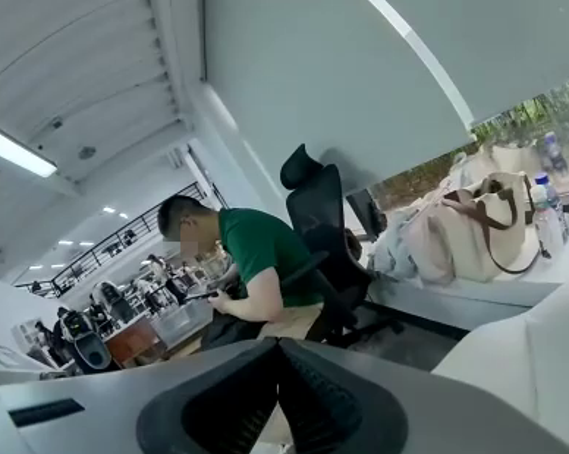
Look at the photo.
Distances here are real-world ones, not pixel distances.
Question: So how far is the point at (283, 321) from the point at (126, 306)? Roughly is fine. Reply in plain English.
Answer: Somewhere around 3.7 m.

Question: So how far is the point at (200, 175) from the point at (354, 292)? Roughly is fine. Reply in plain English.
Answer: Somewhere around 3.4 m.

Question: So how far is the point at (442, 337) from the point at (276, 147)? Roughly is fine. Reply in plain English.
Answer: Somewhere around 1.6 m.

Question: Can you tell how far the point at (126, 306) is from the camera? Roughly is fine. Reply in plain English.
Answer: I'd say 3.1 m.

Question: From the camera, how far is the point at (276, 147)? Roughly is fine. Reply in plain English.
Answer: It's about 1.7 m away.

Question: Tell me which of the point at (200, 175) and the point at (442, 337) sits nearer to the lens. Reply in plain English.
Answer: The point at (442, 337), it seems.

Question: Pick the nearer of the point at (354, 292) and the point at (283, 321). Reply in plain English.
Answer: The point at (283, 321) is the nearer one.

